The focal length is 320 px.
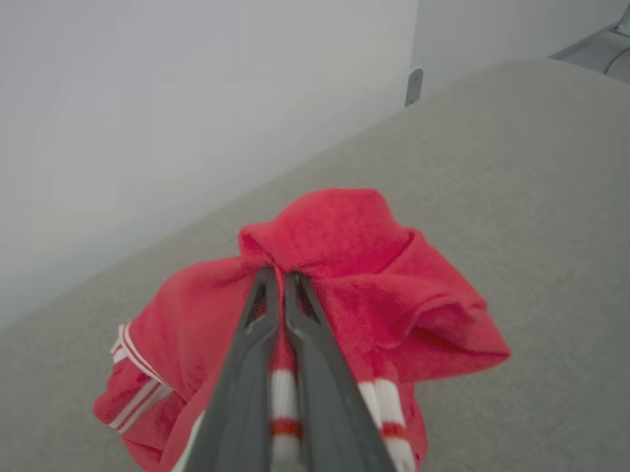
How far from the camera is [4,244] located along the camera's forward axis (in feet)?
1.19

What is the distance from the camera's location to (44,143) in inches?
12.82

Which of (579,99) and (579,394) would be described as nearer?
(579,394)

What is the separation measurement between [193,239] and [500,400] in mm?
309

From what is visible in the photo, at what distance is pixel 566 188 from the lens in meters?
0.33

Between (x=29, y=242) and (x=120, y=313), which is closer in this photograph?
(x=120, y=313)

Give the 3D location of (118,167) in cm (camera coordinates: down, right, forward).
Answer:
(-8.9, -25.6, 39.4)

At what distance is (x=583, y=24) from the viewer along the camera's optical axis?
971 millimetres

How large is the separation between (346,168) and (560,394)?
0.28 meters

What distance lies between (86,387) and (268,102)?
1.351ft

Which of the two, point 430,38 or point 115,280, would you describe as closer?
point 115,280

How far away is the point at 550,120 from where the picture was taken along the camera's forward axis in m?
0.39

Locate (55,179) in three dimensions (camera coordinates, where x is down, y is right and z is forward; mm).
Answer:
(-69, -315, 356)

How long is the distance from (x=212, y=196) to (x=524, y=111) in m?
0.44

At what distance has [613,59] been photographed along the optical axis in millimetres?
1051

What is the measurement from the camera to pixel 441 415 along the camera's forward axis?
22.9 centimetres

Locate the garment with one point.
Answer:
(336,289)

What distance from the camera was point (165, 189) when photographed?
454 millimetres
